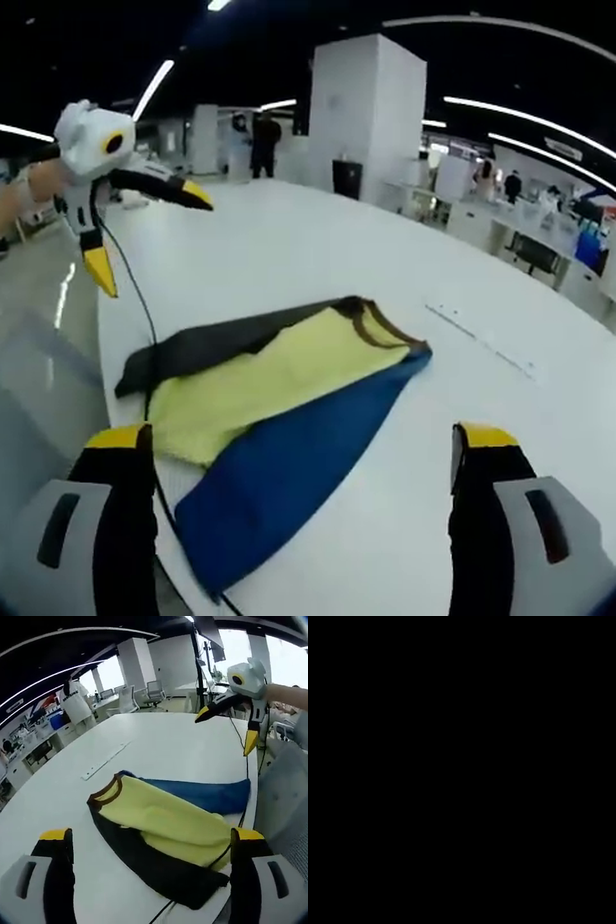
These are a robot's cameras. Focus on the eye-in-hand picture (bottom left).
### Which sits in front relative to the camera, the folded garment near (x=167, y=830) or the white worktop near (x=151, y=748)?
folded garment

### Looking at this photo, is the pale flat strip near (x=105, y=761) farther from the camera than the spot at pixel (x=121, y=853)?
yes

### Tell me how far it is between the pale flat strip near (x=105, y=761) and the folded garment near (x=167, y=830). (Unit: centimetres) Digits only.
42.4

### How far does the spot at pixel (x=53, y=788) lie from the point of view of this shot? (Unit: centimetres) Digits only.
51.0

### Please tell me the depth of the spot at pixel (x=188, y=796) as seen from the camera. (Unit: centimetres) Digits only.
33.7

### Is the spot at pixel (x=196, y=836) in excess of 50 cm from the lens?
no

